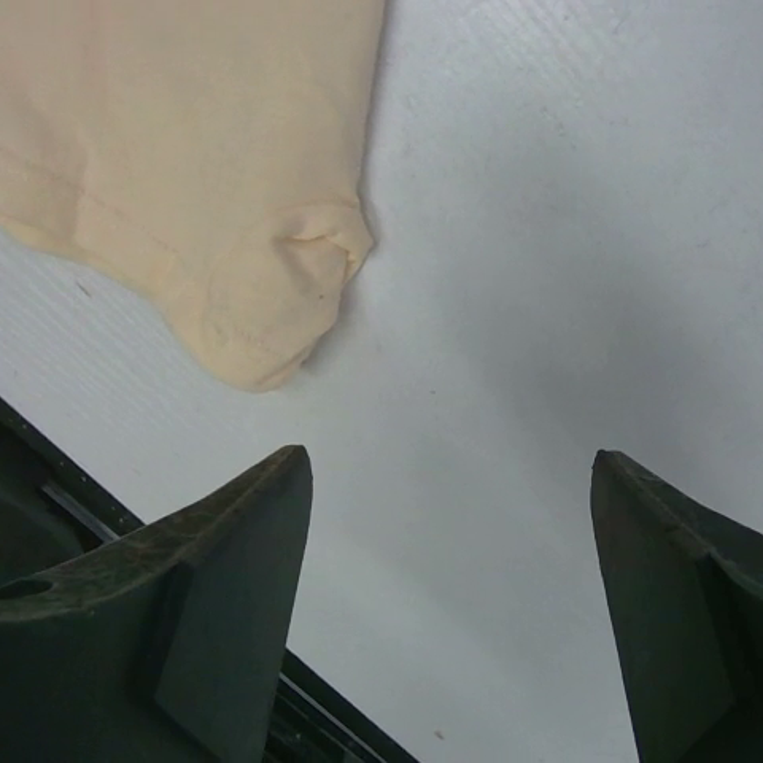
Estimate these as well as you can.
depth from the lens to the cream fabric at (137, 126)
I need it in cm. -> 20.7 centimeters
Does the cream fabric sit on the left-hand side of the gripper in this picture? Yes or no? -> yes
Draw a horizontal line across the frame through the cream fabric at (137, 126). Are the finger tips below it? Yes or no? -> yes
